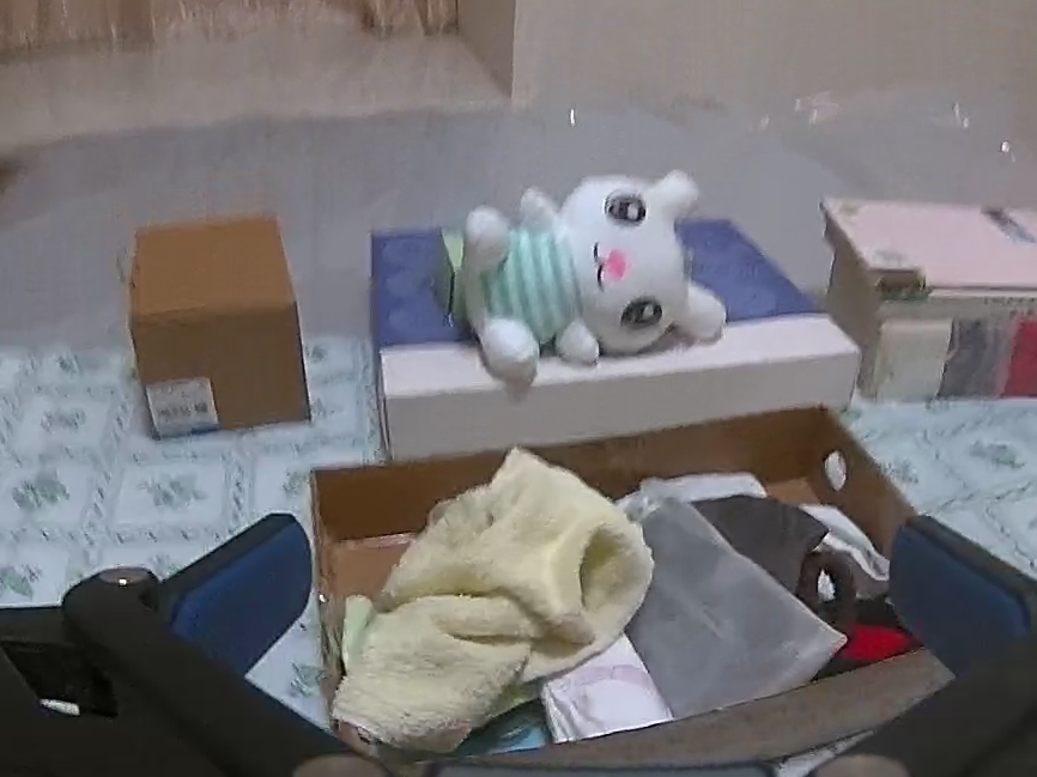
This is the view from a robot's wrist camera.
Camera distance of the box seen at (210, 291)? Answer: 59.0 cm
check: width of the yellow towel seen at (529, 572) < 21 cm? Reply YES or NO. Answer: YES
Need depth of the yellow towel seen at (529, 572) from the camera. Answer: 39.7 cm
